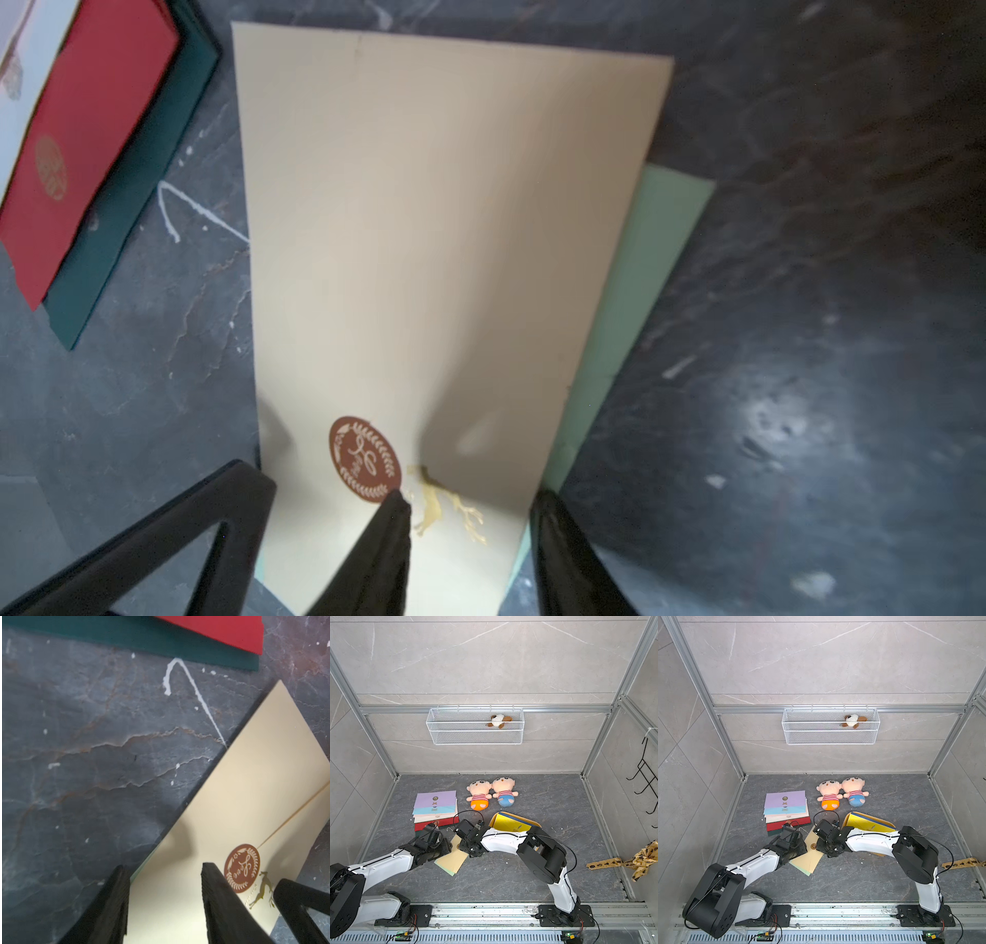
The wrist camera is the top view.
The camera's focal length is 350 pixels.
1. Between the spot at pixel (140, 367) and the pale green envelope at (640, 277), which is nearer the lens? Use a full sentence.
Between the pale green envelope at (640, 277) and the spot at pixel (140, 367), the one closer to the camera is the pale green envelope at (640, 277).
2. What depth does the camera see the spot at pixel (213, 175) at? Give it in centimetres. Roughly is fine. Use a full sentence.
The z-distance from the camera to the spot at pixel (213, 175) is 12 centimetres.
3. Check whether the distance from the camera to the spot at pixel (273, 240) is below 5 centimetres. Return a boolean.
False
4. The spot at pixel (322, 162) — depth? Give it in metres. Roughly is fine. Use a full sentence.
The distance between the lens and the spot at pixel (322, 162) is 0.10 metres.
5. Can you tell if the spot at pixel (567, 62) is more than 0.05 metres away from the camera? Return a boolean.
True
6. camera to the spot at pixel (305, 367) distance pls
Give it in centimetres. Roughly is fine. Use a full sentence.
Along the camera's viewing axis, the spot at pixel (305, 367) is 12 centimetres out.
